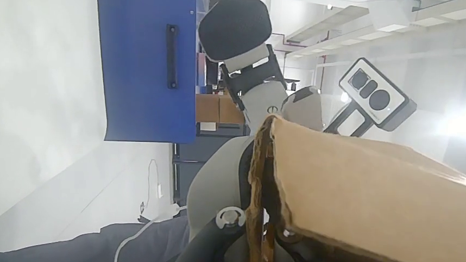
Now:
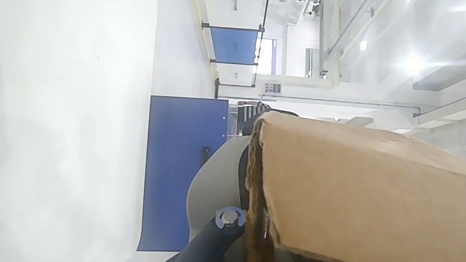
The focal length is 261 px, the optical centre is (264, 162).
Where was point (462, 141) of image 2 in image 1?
[455, 44]
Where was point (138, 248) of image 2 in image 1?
[106, 138]
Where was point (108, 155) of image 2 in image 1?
[48, 26]
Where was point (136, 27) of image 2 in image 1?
out of view
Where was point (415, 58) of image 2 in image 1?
out of view
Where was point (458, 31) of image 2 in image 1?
out of view
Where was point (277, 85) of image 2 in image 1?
out of view
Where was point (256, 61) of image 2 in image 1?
out of view
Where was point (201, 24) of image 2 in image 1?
out of view
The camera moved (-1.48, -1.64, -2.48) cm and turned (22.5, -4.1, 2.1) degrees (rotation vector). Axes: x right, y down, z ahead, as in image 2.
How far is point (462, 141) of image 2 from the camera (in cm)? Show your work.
In image 1: (455, 44)
Lens distortion: too large to triangulate
Estimated depth ≈ 483.0 cm
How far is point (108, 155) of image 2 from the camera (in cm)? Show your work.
In image 1: (48, 26)
Lens distortion: too large to triangulate
Estimated depth ≈ 41.7 cm
